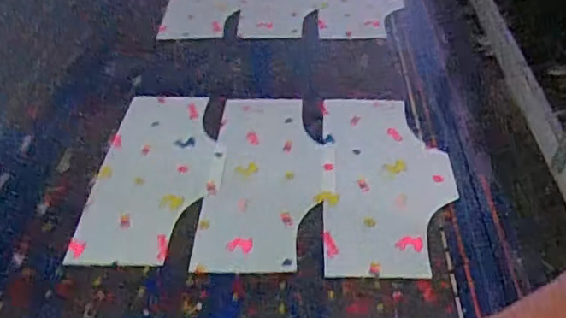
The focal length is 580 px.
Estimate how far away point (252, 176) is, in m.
0.702
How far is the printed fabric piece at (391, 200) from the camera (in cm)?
69.5
